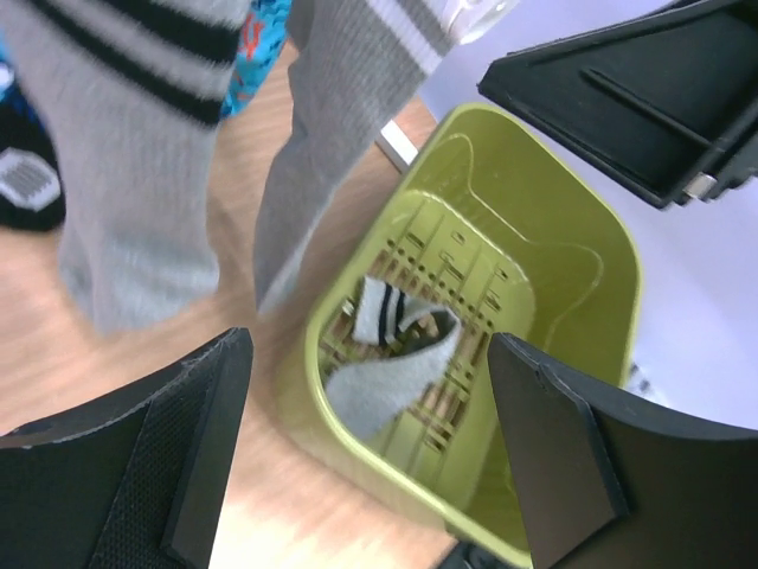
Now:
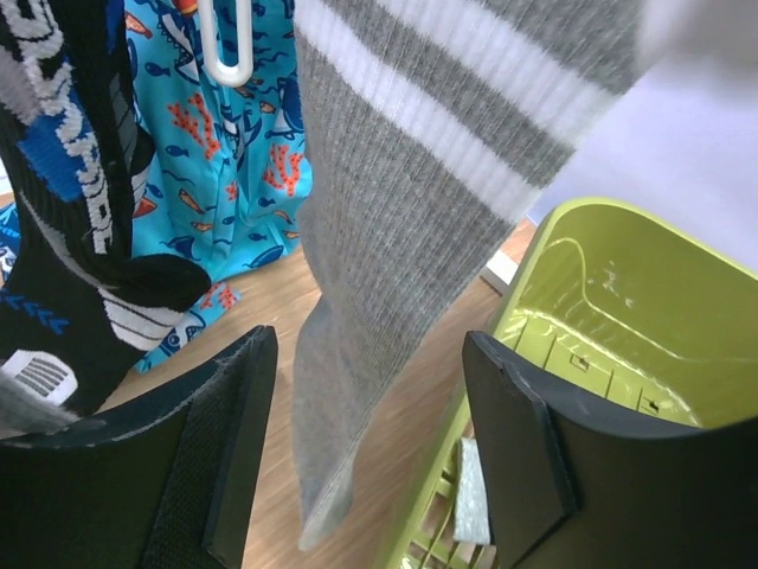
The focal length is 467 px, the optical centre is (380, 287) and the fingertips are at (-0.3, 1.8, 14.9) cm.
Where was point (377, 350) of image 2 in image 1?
[344, 150]
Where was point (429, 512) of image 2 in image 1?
[336, 324]
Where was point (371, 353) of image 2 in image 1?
[340, 153]
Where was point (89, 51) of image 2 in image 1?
out of view
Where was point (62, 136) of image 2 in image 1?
out of view
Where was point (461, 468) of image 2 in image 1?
[362, 295]
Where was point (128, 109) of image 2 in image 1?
out of view
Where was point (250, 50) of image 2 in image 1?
out of view
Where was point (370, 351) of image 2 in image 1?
[340, 152]
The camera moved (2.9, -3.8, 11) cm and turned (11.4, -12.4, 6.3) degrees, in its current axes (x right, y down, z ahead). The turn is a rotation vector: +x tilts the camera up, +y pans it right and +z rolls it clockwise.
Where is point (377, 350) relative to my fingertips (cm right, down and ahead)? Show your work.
In image 1: (344, 150)
Lens distortion: small
Corrected for the turn = (344, 150) rotated by (-11.4, 12.4, -6.3) degrees = (436, 245)
Parallax in y = 245 − 350 = -105 px
Pixels from centre = 245 − 287 = -42 px
Depth = (focal length × move down − pixels from centre × move ahead) / parallax = (467 × (-3.8) − (-42) × 11) / (-105) = (-1774.6 − (-462)) / (-105) = -1312.6 / (-105) = 12.5 cm
Right of the camera = (x − centre x) × depth / focal length = (377 − 380) × 12.5 / 467 = -0.1 cm
Down from the camera = (y − centre y) × depth / focal length = (350 − 287) × 12.5 / 467 = 1.7 cm
Offset = (right, down, depth) − fingertips = (-0.1, 1.7, 12.5) − (-0.3, 1.8, 14.9) = (0.2, -0.1, -2.4) cm
Is that point where the fingertips would close? no
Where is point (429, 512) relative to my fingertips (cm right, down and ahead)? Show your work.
In image 1: (336, 324)
Lens distortion: small
Corrected for the turn = (336, 324) rotated by (-11.4, 12.4, -6.3) degrees = (448, 420)
Parallax in y = 420 − 512 = -92 px
Pixels from centre = 420 − 287 = 133 px
Depth = (focal length × move down − pixels from centre × move ahead) / parallax = (467 × (-3.8) − 133 × 11) / (-92) = (-1774.6 − 1463) / (-92) = -3237.6 / (-92) = 35.2 cm
Right of the camera ≈ 3.7 cm
Down from the camera ≈ 17.1 cm
Offset = (right, down, depth) − fingertips = (3.7, 17.1, 35.2) − (-0.3, 1.8, 14.9) = (4.0, 15.3, 20.3) cm
Is that point where the fingertips would close? no
